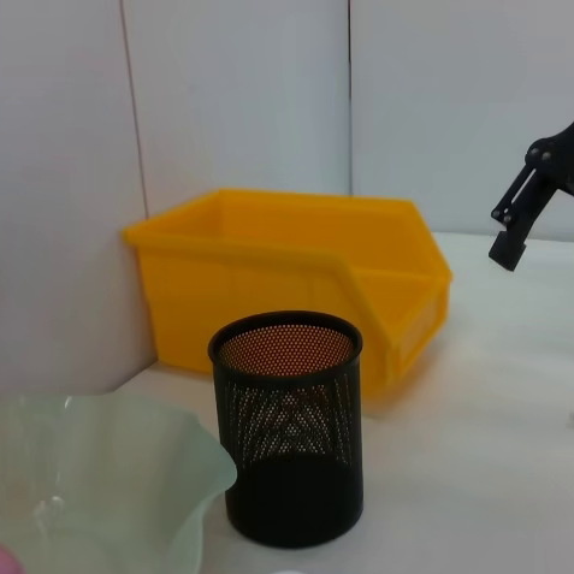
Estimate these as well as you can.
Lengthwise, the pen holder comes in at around 0.130 m.
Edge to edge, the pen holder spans 0.075 m.
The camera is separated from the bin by 0.488 m.
